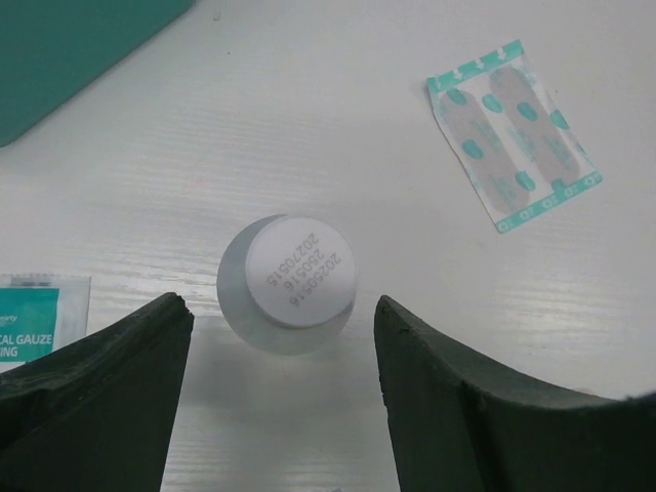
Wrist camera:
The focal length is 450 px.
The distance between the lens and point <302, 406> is 0.196 m.
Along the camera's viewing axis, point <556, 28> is 0.255 m out.
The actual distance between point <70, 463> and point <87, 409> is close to 0.009 m.
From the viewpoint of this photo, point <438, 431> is 0.081 m away.
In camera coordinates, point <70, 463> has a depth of 0.069 m.
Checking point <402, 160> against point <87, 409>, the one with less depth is point <87, 409>.
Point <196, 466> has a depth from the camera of 0.185 m.
